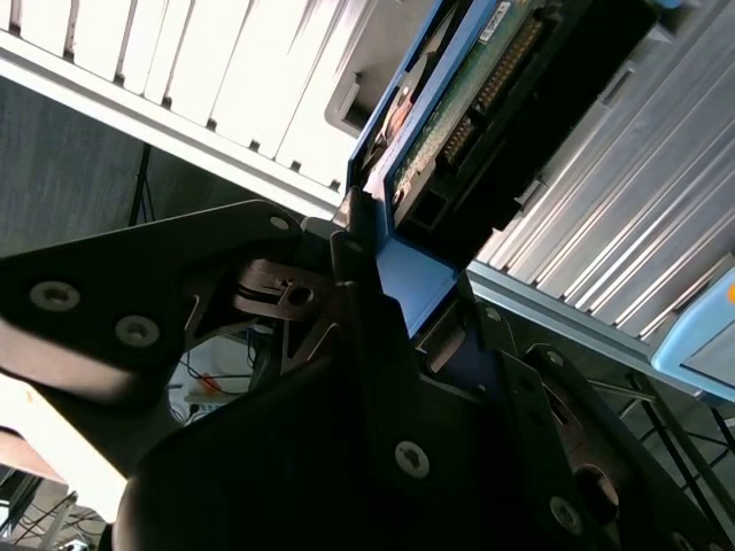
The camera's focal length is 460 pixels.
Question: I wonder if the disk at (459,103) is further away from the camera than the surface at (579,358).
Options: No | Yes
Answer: No

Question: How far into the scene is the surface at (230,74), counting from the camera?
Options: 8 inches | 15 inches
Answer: 15 inches

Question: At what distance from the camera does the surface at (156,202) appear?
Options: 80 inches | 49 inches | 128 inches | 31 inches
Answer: 49 inches

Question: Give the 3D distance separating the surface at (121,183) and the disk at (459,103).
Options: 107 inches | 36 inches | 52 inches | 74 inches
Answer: 52 inches

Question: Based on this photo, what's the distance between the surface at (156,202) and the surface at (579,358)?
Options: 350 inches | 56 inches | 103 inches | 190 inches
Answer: 56 inches

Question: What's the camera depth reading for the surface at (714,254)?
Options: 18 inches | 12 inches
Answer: 18 inches

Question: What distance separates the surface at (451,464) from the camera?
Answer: 3 inches

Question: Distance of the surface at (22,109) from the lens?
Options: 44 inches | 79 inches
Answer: 44 inches

